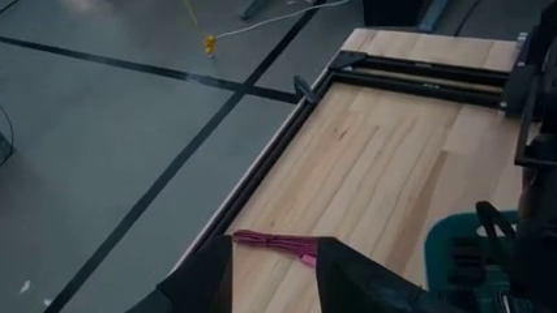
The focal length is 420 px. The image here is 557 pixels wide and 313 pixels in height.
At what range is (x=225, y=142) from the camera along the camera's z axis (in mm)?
2124

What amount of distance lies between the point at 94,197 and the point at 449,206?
1866 mm

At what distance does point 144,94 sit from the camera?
2619 mm

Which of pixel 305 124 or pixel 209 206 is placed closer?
pixel 305 124

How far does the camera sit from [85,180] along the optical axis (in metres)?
2.178

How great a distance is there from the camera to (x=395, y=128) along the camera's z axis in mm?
774

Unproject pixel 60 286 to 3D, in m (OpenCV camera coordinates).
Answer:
(-0.951, 0.565, 1.727)

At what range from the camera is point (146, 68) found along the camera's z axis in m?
2.844

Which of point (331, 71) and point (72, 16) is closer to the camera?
point (331, 71)

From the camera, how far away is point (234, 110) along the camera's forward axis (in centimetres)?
229.8

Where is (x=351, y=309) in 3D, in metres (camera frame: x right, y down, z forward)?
(0.014, 0.030, 0.082)

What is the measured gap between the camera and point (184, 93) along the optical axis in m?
2.523

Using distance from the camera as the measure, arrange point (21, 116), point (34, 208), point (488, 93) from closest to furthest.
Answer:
point (488, 93) → point (34, 208) → point (21, 116)

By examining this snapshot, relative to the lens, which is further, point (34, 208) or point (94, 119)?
point (94, 119)

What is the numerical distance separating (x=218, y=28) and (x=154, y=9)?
83.2 cm

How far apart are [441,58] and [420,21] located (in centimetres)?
183.2

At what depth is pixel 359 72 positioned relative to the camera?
0.893m

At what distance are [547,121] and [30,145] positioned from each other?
9.251 feet

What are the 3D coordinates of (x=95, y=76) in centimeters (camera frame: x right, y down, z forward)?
(-129.5, -56.9, 292.6)

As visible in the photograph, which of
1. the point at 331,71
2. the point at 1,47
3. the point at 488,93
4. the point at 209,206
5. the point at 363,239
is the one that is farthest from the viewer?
the point at 1,47

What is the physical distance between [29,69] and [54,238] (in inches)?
76.14

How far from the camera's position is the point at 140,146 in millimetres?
2268

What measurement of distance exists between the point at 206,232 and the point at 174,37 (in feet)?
8.673
